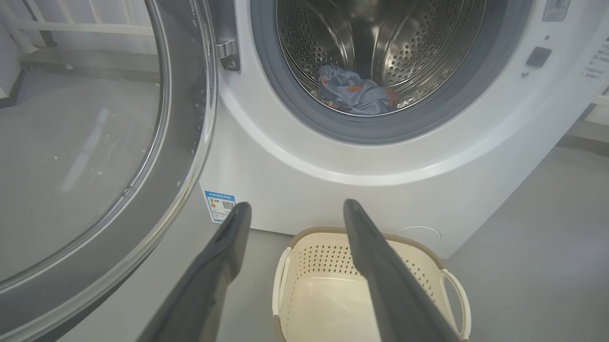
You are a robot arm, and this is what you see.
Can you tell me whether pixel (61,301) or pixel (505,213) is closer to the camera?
Pixel (61,301).
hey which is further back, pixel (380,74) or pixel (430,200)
Pixel (380,74).
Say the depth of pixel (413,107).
14.2 in.
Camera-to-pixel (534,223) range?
24.6 in.
